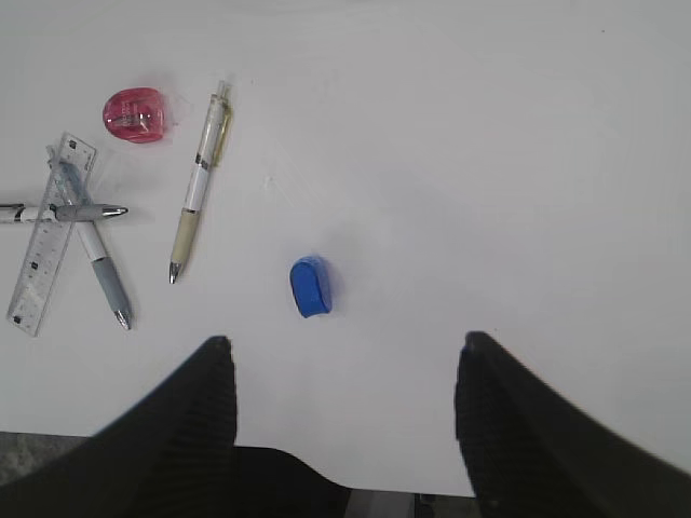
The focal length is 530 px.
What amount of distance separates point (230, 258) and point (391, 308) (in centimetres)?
12.1

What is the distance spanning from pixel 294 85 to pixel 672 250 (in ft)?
0.891

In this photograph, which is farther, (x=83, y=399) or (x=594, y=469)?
(x=83, y=399)

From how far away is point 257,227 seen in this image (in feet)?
1.250

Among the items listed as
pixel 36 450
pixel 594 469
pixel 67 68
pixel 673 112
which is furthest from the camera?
pixel 36 450

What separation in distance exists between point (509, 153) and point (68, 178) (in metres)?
0.314

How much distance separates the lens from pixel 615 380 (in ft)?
1.126

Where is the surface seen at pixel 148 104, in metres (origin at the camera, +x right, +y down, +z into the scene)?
(-0.141, -0.095, 0.378)

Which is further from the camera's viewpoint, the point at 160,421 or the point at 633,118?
the point at 633,118

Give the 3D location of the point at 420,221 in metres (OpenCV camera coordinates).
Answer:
(0.050, -0.011, 0.362)

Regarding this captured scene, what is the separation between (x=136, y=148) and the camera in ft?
1.295

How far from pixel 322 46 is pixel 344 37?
0.056 feet

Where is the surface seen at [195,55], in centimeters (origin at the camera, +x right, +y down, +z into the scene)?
(-11.0, -13.3, 38.7)

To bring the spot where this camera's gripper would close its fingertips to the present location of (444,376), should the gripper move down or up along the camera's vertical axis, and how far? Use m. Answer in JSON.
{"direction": "down", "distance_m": 0.068}

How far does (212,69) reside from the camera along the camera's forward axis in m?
0.385

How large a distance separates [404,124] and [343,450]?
230mm

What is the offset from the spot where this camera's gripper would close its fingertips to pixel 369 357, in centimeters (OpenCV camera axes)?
(1.7, 5.8, 24.7)

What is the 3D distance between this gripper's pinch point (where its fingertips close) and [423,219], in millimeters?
250

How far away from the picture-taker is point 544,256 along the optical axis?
1.146 feet

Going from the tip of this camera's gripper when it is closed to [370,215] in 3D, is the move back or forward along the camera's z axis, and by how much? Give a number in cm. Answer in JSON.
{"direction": "forward", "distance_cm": 24.7}

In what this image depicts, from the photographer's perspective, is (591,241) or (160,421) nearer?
(160,421)

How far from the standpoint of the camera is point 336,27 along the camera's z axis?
1.215 feet

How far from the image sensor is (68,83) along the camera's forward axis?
40.2cm

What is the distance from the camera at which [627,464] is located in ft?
0.230

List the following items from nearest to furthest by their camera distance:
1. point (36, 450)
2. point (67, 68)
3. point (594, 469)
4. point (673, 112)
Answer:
point (594, 469)
point (673, 112)
point (67, 68)
point (36, 450)

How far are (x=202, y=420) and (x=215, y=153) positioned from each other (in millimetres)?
308

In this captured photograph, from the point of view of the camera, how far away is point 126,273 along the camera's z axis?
1.302ft
